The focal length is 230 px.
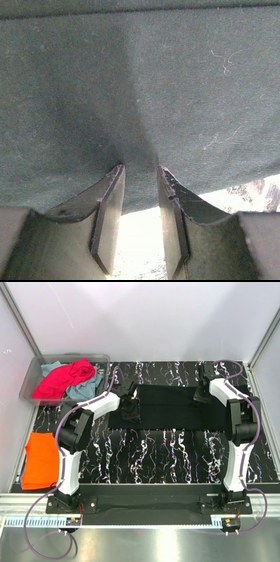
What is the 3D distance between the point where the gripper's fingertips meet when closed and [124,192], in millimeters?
24

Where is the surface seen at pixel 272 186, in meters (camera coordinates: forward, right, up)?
(0.217, 0.129, -0.045)

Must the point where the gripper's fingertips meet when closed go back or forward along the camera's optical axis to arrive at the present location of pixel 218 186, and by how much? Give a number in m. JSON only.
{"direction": "forward", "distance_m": 0.037}

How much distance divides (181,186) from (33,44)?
0.307 feet

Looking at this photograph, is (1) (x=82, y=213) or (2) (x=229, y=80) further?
(2) (x=229, y=80)

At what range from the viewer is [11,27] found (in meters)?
0.10

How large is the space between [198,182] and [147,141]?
0.196 feet

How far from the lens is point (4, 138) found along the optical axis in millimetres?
119

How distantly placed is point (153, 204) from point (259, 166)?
94mm

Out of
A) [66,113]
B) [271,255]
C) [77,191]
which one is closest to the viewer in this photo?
[271,255]

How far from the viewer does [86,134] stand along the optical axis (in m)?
0.13

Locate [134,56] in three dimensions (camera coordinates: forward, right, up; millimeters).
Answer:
(119, -3, 43)

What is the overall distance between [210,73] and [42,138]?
0.10 metres

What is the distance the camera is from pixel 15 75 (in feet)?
0.35

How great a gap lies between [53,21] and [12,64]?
0.089ft

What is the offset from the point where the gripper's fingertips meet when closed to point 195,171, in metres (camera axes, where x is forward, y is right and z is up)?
(0.022, 0.042, -0.003)

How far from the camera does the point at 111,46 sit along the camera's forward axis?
113 millimetres

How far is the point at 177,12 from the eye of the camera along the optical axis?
113 mm

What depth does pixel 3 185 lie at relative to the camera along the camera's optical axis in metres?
0.13

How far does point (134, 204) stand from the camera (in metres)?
0.17

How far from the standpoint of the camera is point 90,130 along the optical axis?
0.13 meters

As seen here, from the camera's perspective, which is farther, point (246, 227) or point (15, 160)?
point (15, 160)

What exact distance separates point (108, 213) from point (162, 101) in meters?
0.08

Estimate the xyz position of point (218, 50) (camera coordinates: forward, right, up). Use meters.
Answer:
(0.129, 0.045, 0.051)

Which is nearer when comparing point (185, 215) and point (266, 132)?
point (185, 215)

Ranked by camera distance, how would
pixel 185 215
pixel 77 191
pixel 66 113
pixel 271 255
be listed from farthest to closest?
pixel 77 191
pixel 66 113
pixel 185 215
pixel 271 255

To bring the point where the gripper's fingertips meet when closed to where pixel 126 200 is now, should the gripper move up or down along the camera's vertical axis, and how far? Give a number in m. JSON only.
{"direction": "down", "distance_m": 0.024}
